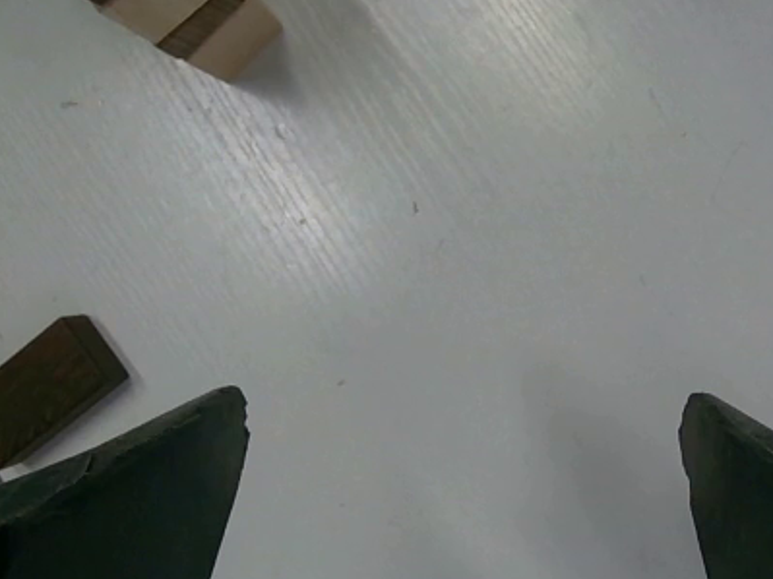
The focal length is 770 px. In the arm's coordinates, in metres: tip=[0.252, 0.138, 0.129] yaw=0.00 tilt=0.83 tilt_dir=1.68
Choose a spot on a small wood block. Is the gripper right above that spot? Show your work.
Small wood block: at (66, 370)
Going straight down, the gripper lands at: (515, 349)
Gap right in the picture ~ -0.162 m
Gap up in the picture ~ -0.009 m
Picture right, in the arm's axes = (cos(yaw), sin(yaw)) = (cos(0.00), sin(0.00)) = (1.000, 0.000)
Picture up, in the arm's axes = (-sin(yaw), cos(yaw)) = (0.000, 1.000)
Move = gap right * picture right + gap up * picture up = -0.162 * (1.000, 0.000) + (-0.009) * (0.000, 1.000) = (-0.162, -0.009) m
Goal = tip + move = (0.252, 0.138) + (-0.162, -0.009) = (0.090, 0.129) m
Distance to move = sqrt((-0.162)**2 + (-0.009)**2) = 0.162 m
Lined up (within 0.02 m)? 0.162 >= 0.02, so no
